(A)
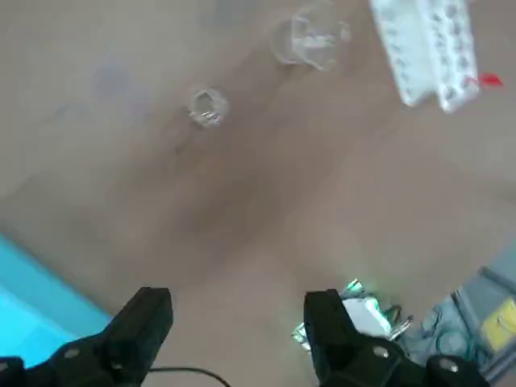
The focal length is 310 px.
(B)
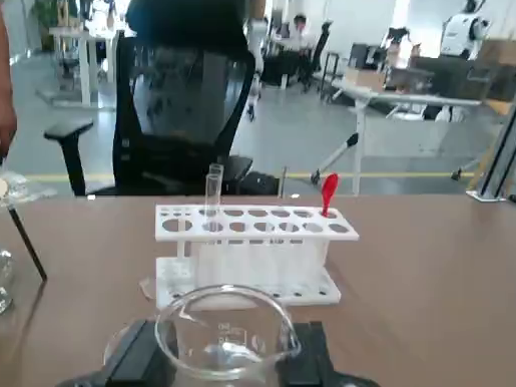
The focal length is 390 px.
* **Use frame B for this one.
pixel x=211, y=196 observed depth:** 17 inches.
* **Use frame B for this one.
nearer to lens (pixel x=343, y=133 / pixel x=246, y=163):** Pixel x=246, y=163.
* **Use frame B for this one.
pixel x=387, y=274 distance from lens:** 21 inches.
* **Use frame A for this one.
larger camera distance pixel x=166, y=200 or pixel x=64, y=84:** Pixel x=166, y=200.
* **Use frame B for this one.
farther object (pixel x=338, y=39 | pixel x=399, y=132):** Pixel x=338, y=39.
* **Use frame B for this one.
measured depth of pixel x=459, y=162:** 140 inches.
